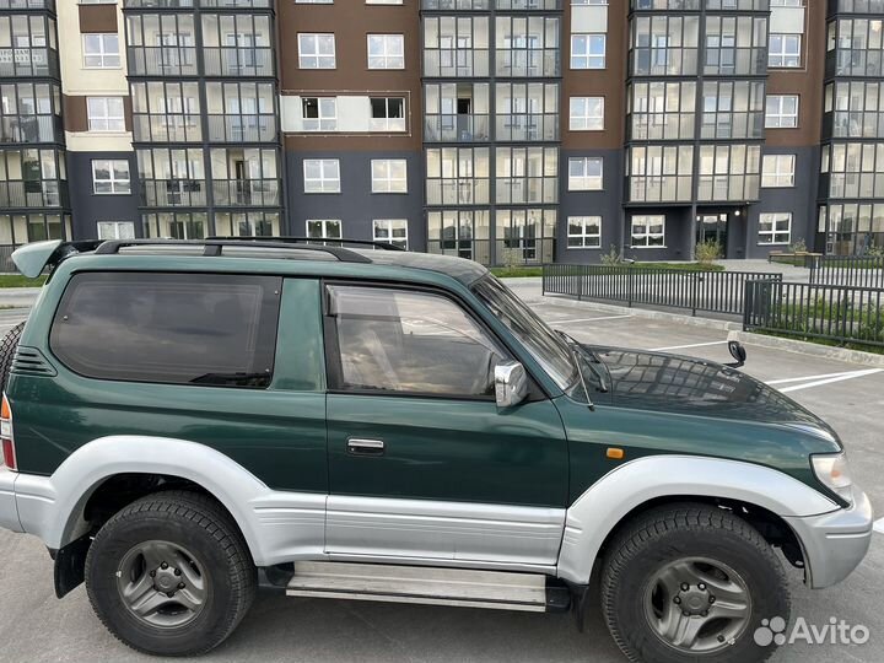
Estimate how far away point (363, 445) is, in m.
2.742
